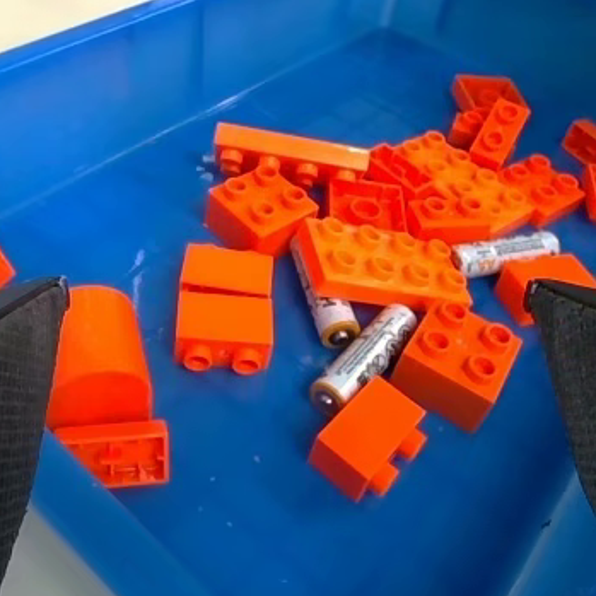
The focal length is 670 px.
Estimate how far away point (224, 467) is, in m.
0.198
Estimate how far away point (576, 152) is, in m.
0.322
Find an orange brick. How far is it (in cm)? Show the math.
Position in the image: (357, 449)
Edges: (335, 484), (405, 398)
Apparent size = √((405 − 335)² + (484 − 398)²) = 111 px
Physical size ≈ 3.3 cm
Depth = focal length × physical size / apparent size = 670 × 3.3 / 111 = 19.9 cm
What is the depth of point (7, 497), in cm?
7.7
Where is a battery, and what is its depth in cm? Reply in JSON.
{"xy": [383, 338], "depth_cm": 21.7}
